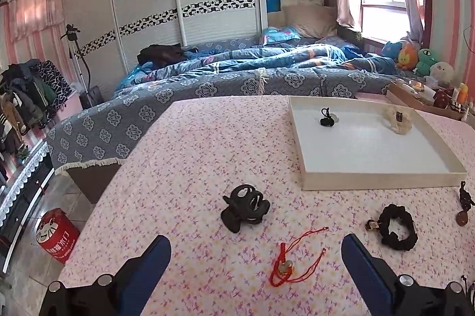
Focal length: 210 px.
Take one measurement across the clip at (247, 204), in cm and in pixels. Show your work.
True size: about 5.7 cm
Edges: (222, 222), (262, 195)
Apparent size = sqrt((262 - 222)^2 + (222 - 195)^2) = 48 px
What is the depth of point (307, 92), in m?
0.762
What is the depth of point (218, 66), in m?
1.317
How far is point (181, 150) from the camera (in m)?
0.357
